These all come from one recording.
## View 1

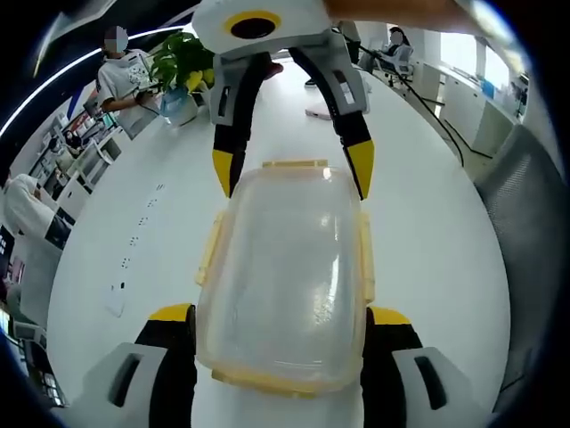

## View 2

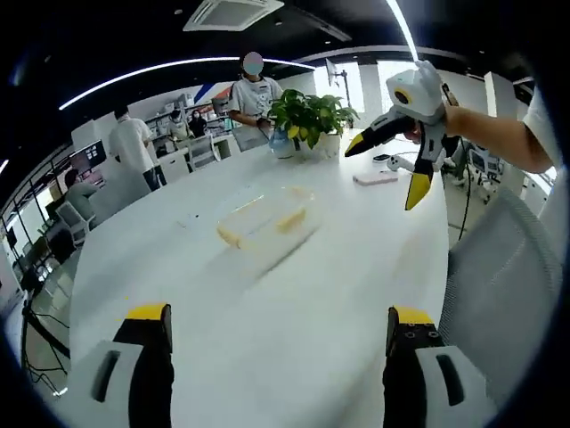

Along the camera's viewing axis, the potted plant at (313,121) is 668 millimeters out.
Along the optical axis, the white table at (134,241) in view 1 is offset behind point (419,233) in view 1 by 77 millimeters.
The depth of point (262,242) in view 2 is 278 millimeters.
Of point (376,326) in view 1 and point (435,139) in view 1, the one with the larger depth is point (435,139) in view 1.
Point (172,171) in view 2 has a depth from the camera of 2488 millimeters.
